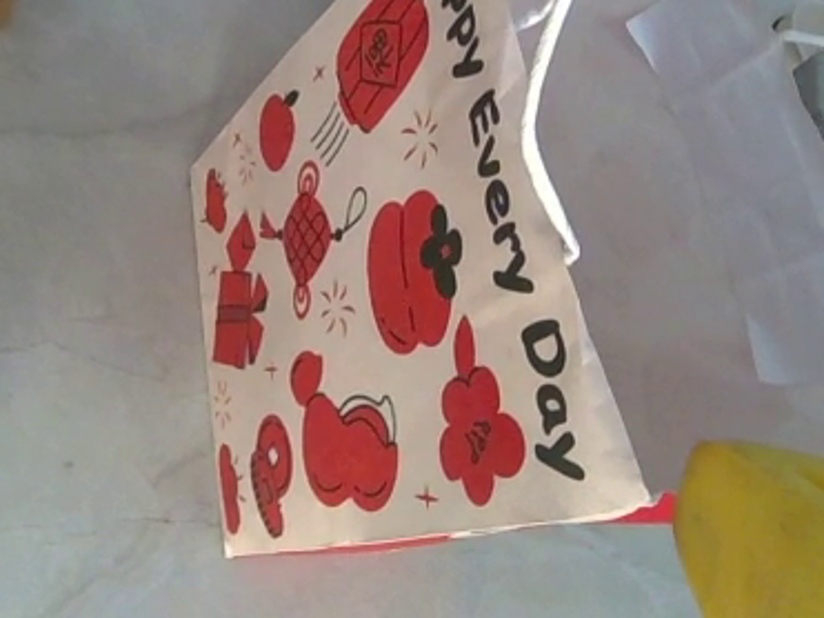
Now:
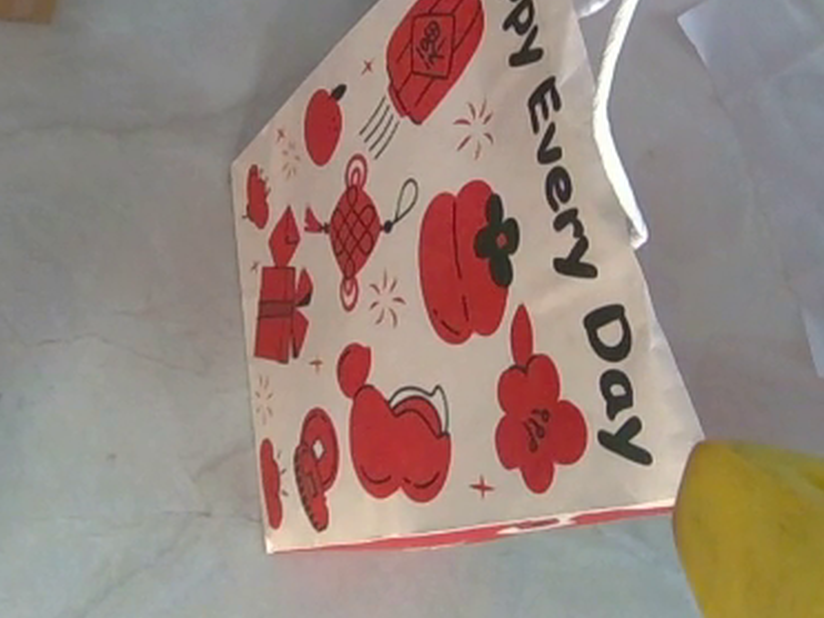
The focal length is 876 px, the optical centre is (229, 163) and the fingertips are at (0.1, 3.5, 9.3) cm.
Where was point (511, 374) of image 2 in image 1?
[455, 385]
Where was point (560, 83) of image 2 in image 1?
[499, 96]
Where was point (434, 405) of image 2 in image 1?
[382, 415]
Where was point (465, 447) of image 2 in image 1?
[411, 457]
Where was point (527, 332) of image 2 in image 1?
[469, 344]
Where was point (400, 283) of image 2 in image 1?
[350, 292]
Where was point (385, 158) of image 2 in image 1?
[336, 166]
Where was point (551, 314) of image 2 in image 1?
[492, 327]
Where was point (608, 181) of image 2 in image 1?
[539, 199]
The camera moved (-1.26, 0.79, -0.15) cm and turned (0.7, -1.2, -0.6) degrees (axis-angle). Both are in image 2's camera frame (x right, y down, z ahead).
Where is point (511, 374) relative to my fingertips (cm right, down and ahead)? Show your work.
In image 1: (455, 385)
Lens distortion: small
Without the rotation = (455, 385) rotated by (-0.7, 1.2, 0.6) degrees = (473, 400)
Shift in x = 473 − 511 = -38 px
Pixels from centre = 473 − 229 = 244 px
Depth = (focal length × move right − pixels from centre × move ahead) / shift = (876 × (-1.26) − 244 × (-0.15)) / (-38) = (-1103.76 − (-36.6)) / (-38) = -1067.16 / (-38) = 28.1 cm
Right of the camera = (x − centre x) × depth / focal length = (511 − 229) × 28.1 / 876 = 9.0 cm
Down from the camera = (y − centre y) × depth / focal length = (374 − 163) × 28.1 / 876 = 6.8 cm
Offset = (right, down, depth) − fingertips = (9.0, 6.8, 28.1) − (0.1, 3.5, 9.3) = (8.9, 3.3, 18.8) cm
Between the fingers? no
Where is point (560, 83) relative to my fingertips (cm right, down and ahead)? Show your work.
In image 1: (499, 96)
Lens distortion: small
Without the rotation = (499, 96) rotated by (-0.7, 1.2, 0.6) degrees = (520, 109)
Shift in x = 520 − 560 = -40 px
Pixels from centre = 520 − 229 = 291 px
Depth = (focal length × move right − pixels from centre × move ahead) / shift = (876 × (-1.26) − 291 × (-0.15)) / (-40) = (-1103.76 − (-43.65)) / (-40) = -1060.11 / (-40) = 26.5 cm
Right of the camera = (x − centre x) × depth / focal length = (560 − 229) × 26.5 / 876 = 10.0 cm
Down from the camera = (y − centre y) × depth / focal length = (83 − 163) × 26.5 / 876 = -2.4 cm
Offset = (right, down, depth) − fingertips = (10.0, -2.4, 26.5) − (0.1, 3.5, 9.3) = (9.9, -5.9, 17.2) cm
Between the fingers? no
